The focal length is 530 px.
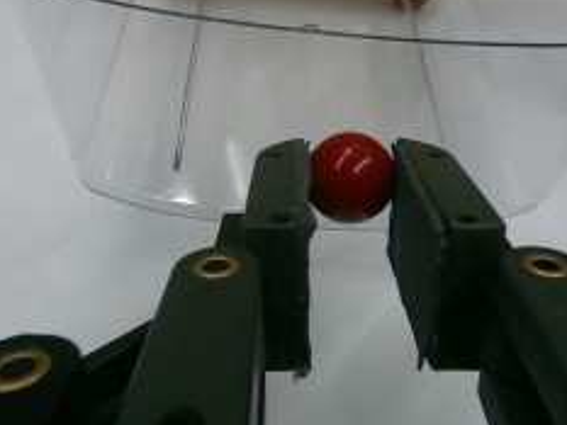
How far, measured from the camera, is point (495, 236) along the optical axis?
76mm

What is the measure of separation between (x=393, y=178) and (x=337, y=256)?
0.051m

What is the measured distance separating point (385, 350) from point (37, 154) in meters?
0.120

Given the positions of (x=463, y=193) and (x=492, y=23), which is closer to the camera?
(x=463, y=193)

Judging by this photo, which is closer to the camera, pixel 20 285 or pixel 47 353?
pixel 47 353

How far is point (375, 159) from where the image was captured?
0.105 meters

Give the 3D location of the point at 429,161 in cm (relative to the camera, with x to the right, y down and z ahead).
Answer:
(2.8, -1.0, 9.9)

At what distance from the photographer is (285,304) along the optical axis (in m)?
0.082

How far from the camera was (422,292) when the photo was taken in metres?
0.088

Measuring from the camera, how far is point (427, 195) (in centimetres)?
8.8

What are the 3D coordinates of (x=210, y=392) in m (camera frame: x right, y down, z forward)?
(-0.007, 0.018, 0.054)

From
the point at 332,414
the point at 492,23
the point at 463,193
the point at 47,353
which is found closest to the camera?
the point at 47,353

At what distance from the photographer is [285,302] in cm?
8.2

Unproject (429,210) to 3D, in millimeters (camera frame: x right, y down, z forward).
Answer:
(24, 0, 84)

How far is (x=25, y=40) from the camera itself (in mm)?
197

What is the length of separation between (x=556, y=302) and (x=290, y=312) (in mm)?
38

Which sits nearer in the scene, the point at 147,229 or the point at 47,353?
the point at 47,353

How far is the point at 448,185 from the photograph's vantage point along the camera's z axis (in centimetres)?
8.9

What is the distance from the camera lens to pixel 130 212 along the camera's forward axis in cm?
15.8

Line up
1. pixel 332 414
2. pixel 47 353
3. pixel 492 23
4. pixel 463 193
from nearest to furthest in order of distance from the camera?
pixel 47 353
pixel 463 193
pixel 332 414
pixel 492 23

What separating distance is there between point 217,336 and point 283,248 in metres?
0.020

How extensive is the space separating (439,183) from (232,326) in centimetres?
4.6
